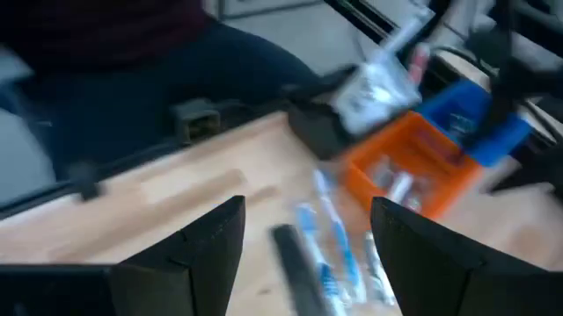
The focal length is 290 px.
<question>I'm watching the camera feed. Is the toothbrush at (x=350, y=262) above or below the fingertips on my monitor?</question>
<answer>below</answer>
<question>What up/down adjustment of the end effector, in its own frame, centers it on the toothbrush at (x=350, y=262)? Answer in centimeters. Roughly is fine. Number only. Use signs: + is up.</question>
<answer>-16</answer>
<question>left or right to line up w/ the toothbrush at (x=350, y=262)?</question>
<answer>right</answer>
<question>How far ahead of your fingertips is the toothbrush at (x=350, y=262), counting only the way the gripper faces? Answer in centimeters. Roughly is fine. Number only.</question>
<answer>16</answer>
